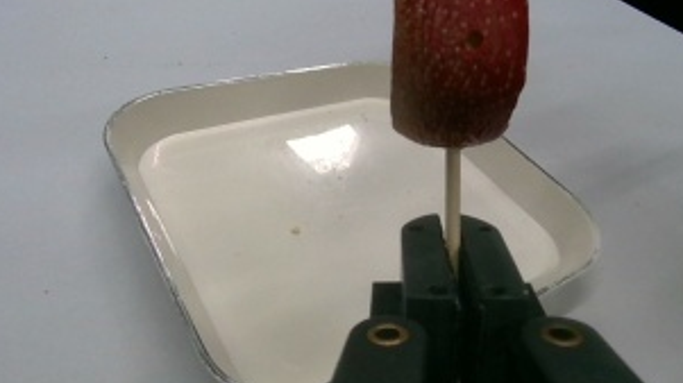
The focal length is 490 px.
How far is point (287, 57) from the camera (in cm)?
27.5
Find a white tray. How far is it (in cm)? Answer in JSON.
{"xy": [280, 184], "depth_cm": 19.7}
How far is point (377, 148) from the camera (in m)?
0.23
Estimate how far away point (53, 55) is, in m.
0.23
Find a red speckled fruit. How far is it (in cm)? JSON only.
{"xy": [459, 41], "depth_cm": 7.7}
